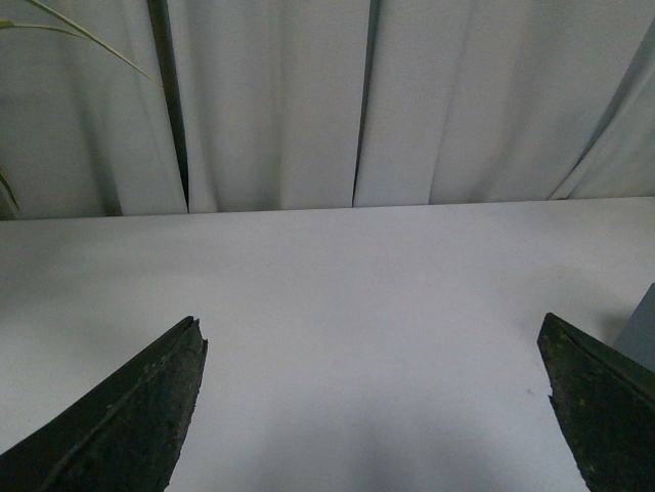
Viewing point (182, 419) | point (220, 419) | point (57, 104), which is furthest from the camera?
point (57, 104)

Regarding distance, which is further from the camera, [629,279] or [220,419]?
[629,279]

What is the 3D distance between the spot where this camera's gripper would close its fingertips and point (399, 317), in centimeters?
30.2

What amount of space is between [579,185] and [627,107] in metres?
0.121

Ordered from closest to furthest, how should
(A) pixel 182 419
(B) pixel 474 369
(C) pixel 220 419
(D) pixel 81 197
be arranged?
(A) pixel 182 419, (C) pixel 220 419, (B) pixel 474 369, (D) pixel 81 197

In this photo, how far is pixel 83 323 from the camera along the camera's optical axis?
0.371 m

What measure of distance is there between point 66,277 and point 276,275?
0.220 metres

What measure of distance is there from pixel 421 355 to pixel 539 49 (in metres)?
0.372

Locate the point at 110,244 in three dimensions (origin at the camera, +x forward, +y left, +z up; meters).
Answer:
(0.476, 0.254, 0.009)

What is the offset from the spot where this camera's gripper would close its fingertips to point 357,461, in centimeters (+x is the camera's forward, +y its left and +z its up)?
(17.5, -1.1, -12.4)

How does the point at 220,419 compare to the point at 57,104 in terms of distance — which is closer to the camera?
the point at 220,419

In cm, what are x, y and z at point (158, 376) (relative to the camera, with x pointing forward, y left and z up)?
(7.8, 3.2, -2.4)

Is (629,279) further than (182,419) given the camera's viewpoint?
Yes

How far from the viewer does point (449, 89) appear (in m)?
0.460

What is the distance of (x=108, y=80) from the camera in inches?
16.36

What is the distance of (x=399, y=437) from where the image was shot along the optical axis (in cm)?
29.2

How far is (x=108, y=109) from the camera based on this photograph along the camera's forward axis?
0.434 m

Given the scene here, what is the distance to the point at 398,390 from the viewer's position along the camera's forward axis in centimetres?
32.5

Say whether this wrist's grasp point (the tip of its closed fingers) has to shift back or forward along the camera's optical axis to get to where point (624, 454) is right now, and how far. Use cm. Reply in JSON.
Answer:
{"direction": "back", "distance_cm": 3.1}

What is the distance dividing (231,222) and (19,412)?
29.6 centimetres

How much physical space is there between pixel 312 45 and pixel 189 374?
1.331 feet

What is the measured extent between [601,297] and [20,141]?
652 millimetres

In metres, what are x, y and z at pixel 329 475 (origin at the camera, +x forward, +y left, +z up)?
(0.270, -0.001, -0.148)

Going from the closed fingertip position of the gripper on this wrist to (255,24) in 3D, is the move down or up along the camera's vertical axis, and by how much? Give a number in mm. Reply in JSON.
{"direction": "up", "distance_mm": 249}

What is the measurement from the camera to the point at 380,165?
52.0 cm

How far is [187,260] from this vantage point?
45.9 centimetres

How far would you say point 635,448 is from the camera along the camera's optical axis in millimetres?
69
